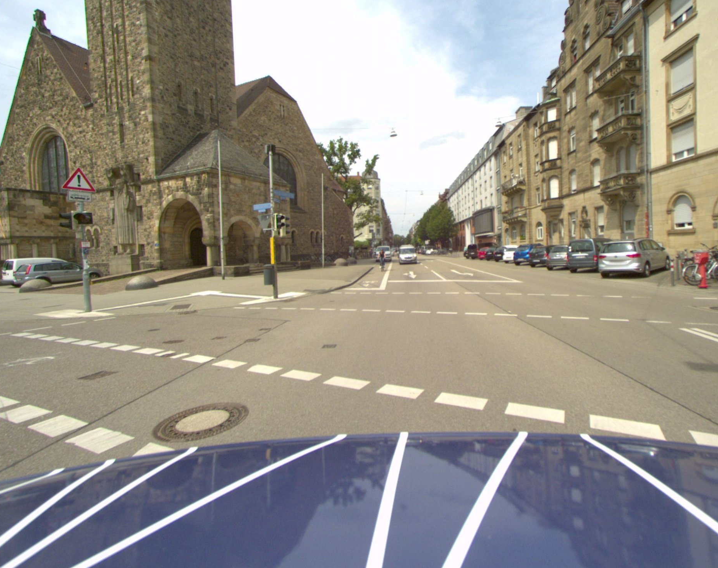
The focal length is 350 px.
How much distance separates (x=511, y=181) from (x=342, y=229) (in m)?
23.6

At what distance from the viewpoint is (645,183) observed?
19.0 m

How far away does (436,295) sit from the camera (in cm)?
1245

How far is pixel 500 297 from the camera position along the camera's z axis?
11024 millimetres

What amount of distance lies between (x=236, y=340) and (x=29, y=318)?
9256mm

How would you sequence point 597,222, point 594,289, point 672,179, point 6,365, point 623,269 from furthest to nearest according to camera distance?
1. point 597,222
2. point 672,179
3. point 623,269
4. point 594,289
5. point 6,365

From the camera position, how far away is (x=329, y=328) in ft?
27.4

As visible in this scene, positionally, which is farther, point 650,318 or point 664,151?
point 664,151

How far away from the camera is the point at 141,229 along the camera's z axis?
26.8 meters

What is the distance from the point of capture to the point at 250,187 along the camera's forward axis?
25154 millimetres

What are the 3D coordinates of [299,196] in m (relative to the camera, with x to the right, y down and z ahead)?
(-6.50, -10.10, 41.06)

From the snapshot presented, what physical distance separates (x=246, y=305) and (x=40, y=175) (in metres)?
33.3

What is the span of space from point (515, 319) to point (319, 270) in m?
21.3

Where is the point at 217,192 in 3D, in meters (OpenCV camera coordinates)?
(-8.65, -5.78, 23.03)

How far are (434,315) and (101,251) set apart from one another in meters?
30.0

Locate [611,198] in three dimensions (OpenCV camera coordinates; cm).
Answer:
(1742, -583, 2167)

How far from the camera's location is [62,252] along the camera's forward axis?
3090 cm

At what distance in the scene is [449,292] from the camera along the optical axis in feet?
42.8

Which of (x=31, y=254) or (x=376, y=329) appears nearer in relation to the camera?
(x=376, y=329)

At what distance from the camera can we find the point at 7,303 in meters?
17.3

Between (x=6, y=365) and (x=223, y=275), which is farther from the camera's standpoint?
(x=223, y=275)

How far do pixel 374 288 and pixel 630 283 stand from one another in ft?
34.8

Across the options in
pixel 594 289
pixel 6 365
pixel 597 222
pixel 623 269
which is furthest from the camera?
pixel 597 222
